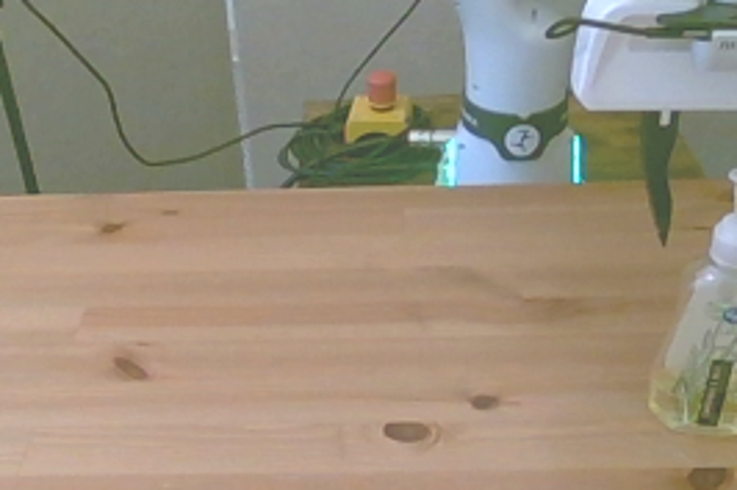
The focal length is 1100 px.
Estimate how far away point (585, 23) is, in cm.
67.0
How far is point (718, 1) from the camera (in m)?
0.652
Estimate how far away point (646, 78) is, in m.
0.677
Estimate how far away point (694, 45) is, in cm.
66.8
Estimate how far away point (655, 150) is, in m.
0.705
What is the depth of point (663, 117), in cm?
69.5
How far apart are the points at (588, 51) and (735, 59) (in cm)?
9.0
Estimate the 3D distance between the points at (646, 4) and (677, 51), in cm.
4.0
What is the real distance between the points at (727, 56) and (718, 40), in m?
0.011
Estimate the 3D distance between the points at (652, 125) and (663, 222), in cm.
6.9
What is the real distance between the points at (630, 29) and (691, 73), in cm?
4.8
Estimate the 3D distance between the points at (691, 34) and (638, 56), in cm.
3.3
